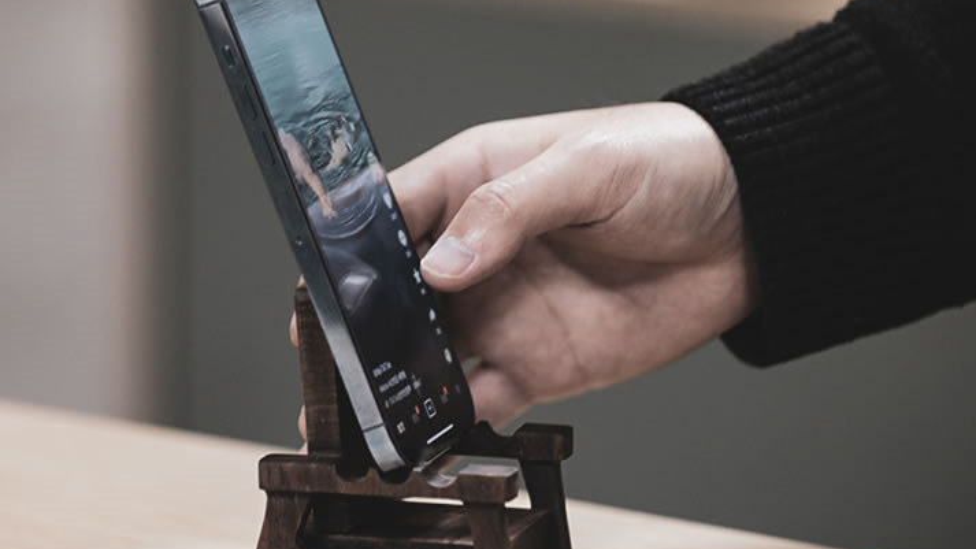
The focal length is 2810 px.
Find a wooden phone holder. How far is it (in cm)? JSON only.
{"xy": [397, 527], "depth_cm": 73.6}
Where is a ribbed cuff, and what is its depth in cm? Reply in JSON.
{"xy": [819, 192], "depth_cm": 82.3}
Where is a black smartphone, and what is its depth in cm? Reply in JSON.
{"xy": [330, 192], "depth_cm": 71.3}
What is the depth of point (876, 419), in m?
1.24
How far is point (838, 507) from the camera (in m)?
1.24
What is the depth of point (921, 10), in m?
0.82
